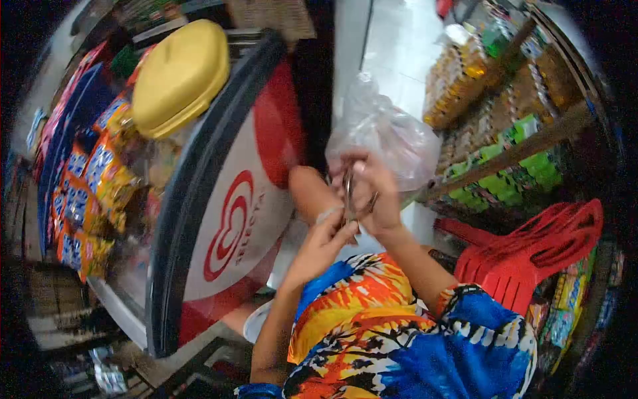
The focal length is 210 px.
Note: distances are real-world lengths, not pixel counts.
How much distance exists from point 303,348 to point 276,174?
0.474 meters

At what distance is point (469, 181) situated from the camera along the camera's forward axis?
0.611 meters

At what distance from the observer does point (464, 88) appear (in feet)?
2.227

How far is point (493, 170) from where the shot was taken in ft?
1.534

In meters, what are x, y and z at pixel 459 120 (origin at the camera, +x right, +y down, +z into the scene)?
(0.738, -0.430, 0.822)

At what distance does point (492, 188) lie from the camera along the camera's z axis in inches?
20.55

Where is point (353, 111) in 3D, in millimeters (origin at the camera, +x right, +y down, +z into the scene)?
(84, -222, 461)

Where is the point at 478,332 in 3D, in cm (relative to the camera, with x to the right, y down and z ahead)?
(15.3, 12.5, 11.9)

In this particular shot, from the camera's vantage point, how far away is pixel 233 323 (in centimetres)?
67.5

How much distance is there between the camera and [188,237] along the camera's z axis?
0.817 feet

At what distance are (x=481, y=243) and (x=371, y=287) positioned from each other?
1.768ft

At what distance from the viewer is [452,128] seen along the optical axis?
899mm

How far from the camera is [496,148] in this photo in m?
0.460

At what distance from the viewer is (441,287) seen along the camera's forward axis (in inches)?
10.96
